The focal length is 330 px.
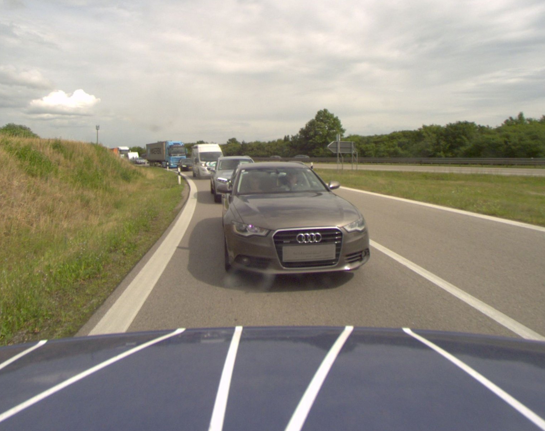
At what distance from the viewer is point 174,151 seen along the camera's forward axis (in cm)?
4562

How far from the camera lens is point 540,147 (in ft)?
151

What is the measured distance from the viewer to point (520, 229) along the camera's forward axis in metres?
7.53

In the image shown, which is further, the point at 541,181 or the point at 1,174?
the point at 541,181

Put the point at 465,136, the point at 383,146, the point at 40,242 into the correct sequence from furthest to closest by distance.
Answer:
the point at 383,146
the point at 465,136
the point at 40,242

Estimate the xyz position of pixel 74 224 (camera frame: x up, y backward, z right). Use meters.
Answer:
(-0.28, -9.58, -6.13)

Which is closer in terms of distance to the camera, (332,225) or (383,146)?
(332,225)

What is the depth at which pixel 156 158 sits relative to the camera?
171 feet

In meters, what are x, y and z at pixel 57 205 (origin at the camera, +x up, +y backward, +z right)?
(0.32, -10.26, -7.21)

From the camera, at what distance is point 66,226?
913cm

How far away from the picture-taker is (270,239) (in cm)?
372

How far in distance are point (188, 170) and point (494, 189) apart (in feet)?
95.0

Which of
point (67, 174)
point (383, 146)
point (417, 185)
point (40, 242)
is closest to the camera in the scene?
point (40, 242)

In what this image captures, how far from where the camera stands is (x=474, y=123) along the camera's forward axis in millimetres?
56858

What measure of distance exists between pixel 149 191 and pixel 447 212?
1347cm

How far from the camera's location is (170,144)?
4393 centimetres

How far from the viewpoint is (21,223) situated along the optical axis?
7.85m

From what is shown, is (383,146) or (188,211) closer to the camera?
(188,211)

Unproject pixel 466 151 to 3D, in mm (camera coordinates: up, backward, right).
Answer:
(10189, -53019, 29504)

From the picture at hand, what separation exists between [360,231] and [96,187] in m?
13.1

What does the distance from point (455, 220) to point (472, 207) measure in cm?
321

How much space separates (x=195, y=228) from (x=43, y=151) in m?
12.7

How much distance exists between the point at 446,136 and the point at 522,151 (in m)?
10.8
